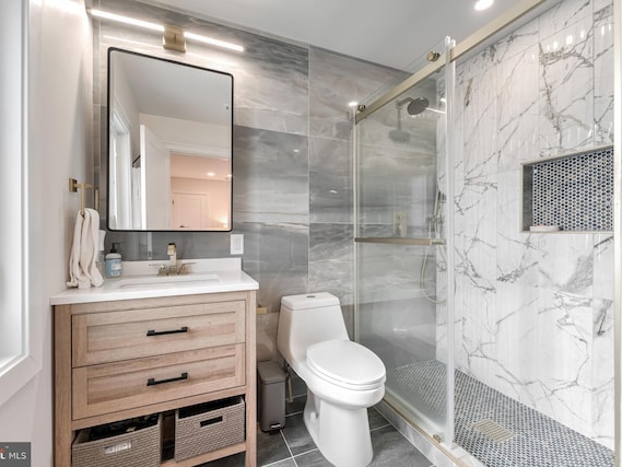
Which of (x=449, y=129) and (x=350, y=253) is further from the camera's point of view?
(x=350, y=253)

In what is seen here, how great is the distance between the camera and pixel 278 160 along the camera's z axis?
195 cm

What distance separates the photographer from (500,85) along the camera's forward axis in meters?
1.98

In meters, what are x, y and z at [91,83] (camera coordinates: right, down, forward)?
(-1.19, -0.81, 1.52)

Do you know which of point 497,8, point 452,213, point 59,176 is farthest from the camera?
point 497,8

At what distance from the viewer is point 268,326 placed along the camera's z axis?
191 cm

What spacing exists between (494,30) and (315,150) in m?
1.16

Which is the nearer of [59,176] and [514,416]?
[59,176]

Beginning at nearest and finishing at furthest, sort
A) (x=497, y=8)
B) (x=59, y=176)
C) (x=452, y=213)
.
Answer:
(x=59, y=176) → (x=452, y=213) → (x=497, y=8)

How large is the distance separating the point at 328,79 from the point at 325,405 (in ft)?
6.98

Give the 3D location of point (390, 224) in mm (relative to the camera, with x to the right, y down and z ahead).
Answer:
(523, -57, 1895)

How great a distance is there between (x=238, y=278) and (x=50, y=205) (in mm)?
831

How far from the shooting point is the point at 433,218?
60.9 inches

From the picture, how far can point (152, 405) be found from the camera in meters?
1.19

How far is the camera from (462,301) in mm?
2226

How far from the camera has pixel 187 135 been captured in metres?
1.66

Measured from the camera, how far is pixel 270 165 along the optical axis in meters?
1.92

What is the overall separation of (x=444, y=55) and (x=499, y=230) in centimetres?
120

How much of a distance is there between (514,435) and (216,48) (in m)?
2.83

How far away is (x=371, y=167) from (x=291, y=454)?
180cm

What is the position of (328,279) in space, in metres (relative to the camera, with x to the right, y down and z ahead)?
(0.13, 0.34, 2.12)

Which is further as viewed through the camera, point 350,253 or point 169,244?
point 350,253

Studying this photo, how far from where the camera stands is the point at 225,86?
1749 mm
